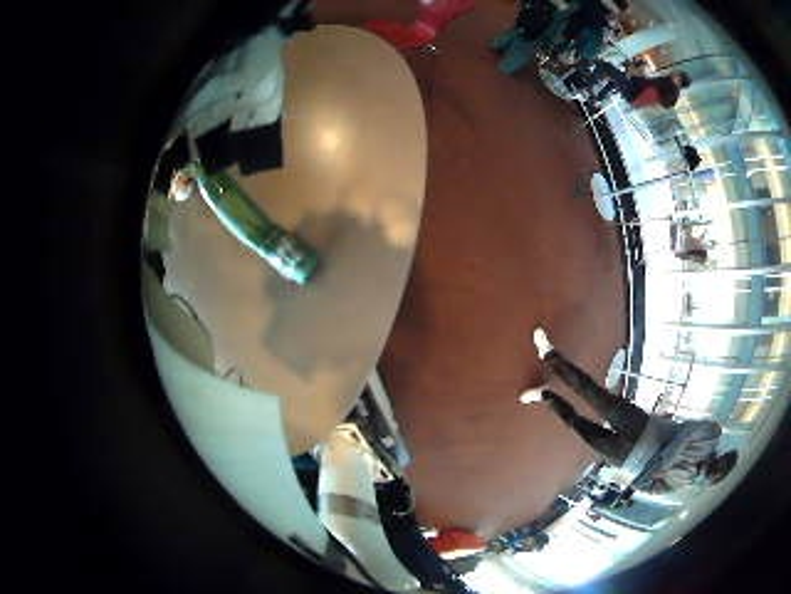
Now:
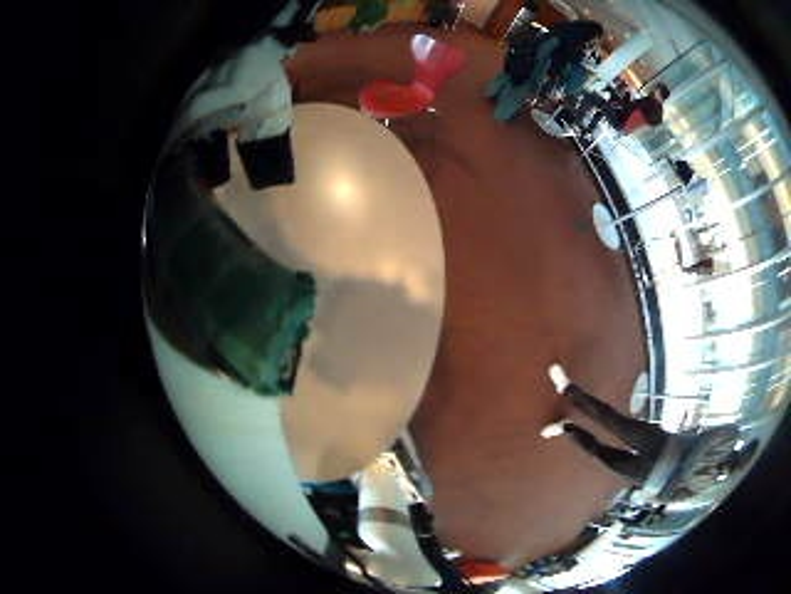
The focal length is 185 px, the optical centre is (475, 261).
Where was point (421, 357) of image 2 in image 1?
[385, 290]
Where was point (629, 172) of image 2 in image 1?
[633, 147]
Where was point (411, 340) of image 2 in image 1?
[373, 264]
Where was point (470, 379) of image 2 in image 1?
[452, 336]
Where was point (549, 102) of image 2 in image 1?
[560, 65]
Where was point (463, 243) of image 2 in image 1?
[453, 191]
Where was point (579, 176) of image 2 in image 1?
[582, 142]
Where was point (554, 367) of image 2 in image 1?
[538, 331]
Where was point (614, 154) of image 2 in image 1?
[620, 127]
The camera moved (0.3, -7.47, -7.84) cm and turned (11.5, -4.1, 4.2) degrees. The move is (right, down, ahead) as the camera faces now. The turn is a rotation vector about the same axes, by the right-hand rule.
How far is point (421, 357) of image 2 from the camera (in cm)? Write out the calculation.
Match in image 1: (385, 290)
Lens distortion: too large to triangulate
Depth by eye ≈ 26.9 cm
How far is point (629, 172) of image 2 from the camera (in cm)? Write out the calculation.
Match in image 1: (633, 147)
Lens distortion: too large to triangulate
Depth by eye ≈ 176.5 cm
